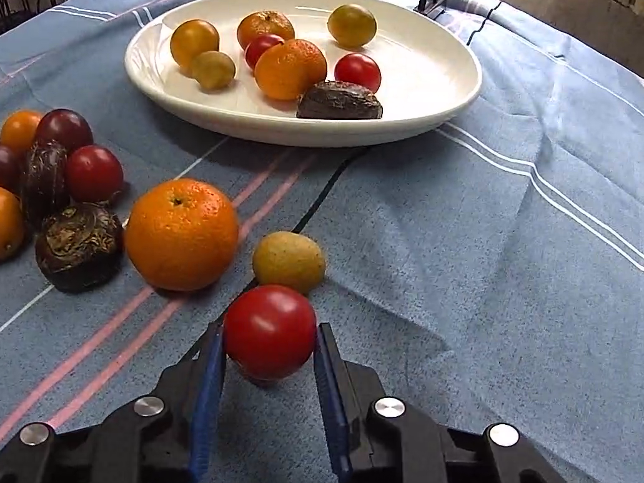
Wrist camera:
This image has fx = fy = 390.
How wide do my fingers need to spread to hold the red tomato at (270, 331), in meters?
Something like 0.03 meters.
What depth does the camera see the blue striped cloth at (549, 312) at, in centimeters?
The camera is 14 centimeters from the blue striped cloth at (549, 312).
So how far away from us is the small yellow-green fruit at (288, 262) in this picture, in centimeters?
14 centimeters or so.
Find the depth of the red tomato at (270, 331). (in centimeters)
Looks like 11 centimeters.
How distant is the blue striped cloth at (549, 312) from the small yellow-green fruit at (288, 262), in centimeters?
Approximately 13 centimeters.
